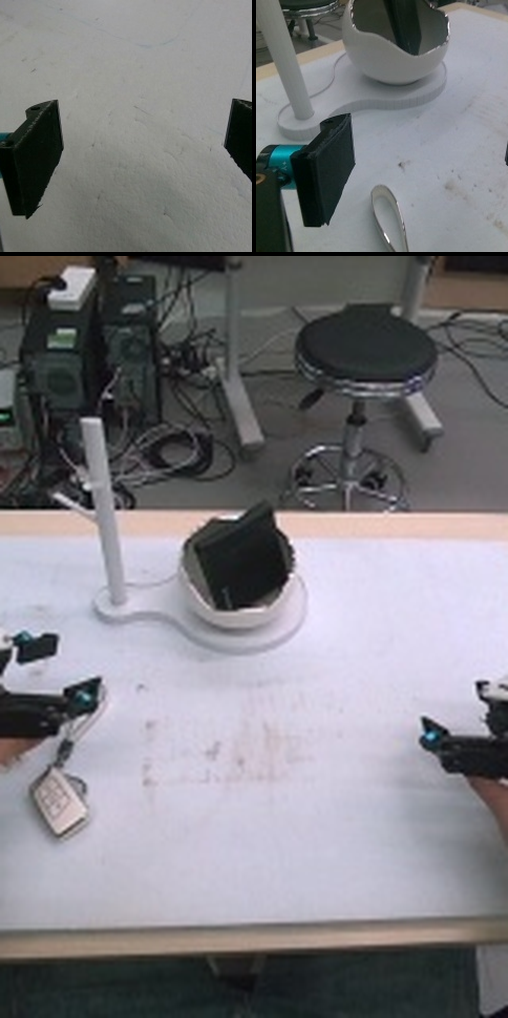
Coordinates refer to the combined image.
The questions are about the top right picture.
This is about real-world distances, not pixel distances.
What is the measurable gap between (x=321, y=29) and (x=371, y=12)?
1988 mm

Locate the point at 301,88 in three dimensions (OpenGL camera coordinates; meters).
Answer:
(-0.080, 0.038, -0.242)

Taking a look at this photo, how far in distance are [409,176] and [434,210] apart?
0.040 meters

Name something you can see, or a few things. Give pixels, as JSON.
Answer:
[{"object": "metal ring", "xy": [390, 223]}]

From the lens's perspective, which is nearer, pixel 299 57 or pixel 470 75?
pixel 470 75

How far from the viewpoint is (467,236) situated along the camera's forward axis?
0.173 meters

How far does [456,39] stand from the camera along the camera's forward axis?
442mm

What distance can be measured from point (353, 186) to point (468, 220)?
105 millimetres

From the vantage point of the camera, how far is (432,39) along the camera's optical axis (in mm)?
317

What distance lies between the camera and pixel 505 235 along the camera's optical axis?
0.562 ft

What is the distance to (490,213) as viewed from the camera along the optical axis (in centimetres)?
18.5

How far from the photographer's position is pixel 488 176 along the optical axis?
21.2 centimetres

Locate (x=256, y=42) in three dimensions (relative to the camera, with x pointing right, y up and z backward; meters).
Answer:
(-0.974, 0.656, -1.913)

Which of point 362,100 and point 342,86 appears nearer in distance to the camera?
point 362,100

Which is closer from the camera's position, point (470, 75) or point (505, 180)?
point (505, 180)

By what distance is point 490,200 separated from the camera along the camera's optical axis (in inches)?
7.66

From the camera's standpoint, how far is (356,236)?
0.180 metres

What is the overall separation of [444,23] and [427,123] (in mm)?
136
